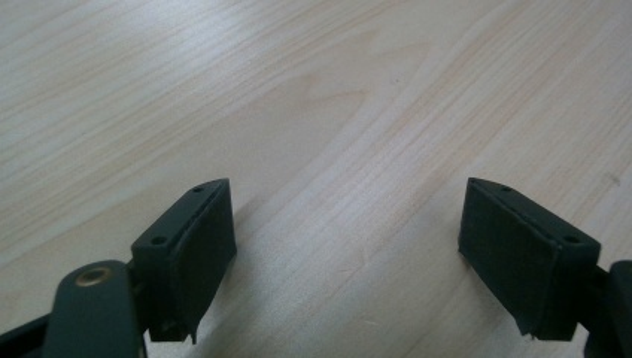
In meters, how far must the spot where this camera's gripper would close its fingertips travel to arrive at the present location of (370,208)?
0.010

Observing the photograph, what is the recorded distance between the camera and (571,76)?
13.8 cm

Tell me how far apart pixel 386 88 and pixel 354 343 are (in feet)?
0.316

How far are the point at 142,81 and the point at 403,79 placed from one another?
4.35 inches

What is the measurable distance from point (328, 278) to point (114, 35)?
0.478 feet

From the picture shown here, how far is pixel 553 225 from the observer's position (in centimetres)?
6.6

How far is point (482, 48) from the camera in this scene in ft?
0.475

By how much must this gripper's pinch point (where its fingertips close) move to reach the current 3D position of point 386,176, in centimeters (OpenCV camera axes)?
(1.6, -0.8, 0.4)

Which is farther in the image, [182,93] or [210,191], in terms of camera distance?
[182,93]

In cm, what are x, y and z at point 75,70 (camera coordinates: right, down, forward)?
(-10.5, -4.7, 13.9)

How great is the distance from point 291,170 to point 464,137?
68 millimetres

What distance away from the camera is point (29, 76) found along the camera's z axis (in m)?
0.138

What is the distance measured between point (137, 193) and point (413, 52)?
0.414 feet

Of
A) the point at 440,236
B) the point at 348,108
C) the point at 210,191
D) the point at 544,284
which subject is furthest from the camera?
the point at 348,108

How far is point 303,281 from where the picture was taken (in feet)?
0.335

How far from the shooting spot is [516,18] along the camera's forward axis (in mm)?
153

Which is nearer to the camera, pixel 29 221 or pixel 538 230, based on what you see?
pixel 538 230

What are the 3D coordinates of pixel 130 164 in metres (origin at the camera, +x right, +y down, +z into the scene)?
(-0.069, -0.005, 0.119)

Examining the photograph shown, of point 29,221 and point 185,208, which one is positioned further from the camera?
point 29,221

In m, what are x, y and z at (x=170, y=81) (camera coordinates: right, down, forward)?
(-0.062, -0.041, 0.136)

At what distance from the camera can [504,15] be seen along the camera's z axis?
15.4cm

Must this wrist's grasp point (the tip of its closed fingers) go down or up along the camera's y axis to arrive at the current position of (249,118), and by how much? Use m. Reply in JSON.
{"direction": "up", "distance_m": 0.031}

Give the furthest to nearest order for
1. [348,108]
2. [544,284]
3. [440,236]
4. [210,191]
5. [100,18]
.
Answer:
[100,18] → [348,108] → [440,236] → [210,191] → [544,284]

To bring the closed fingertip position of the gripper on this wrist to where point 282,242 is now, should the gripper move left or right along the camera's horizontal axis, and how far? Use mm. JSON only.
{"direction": "left", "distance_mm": 21}

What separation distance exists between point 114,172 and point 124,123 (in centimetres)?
2.2

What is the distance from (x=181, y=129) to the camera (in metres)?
0.126

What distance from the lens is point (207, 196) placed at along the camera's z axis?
3.27 inches
